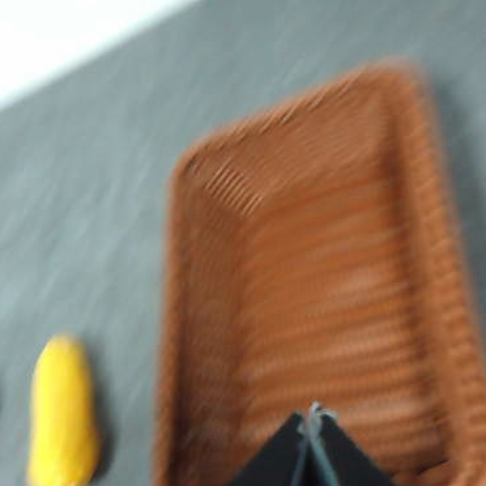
Pushed sideways the long way to the frame's border, which border does the basket at column 325, row 289 hit, right or left?
left
Should a person facing the camera turn left to look at the basket at column 325, row 289?
yes
